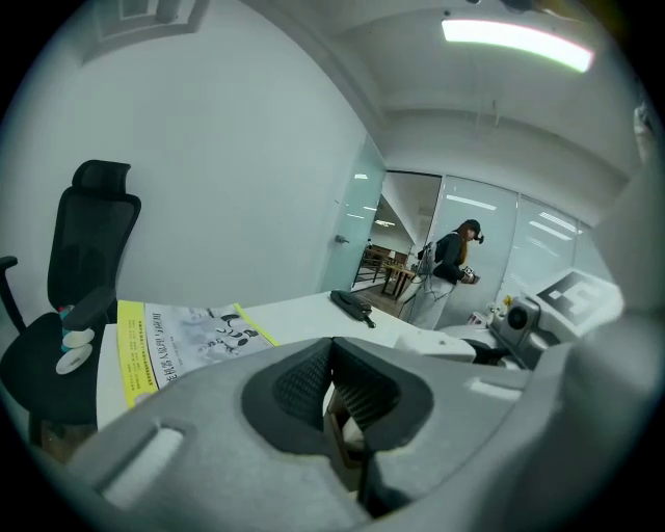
Q1. Which one is more in the foreground, the surface at [325, 155] or the surface at [355, 308]?
A1. surface at [355, 308]

Q2. Which one is more in the foreground, the surface at [386, 159] or the surface at [444, 346]?
A2. surface at [444, 346]

Q3. Which one is more in the foreground, the surface at [188, 276] or the surface at [396, 208]?
A3. surface at [188, 276]

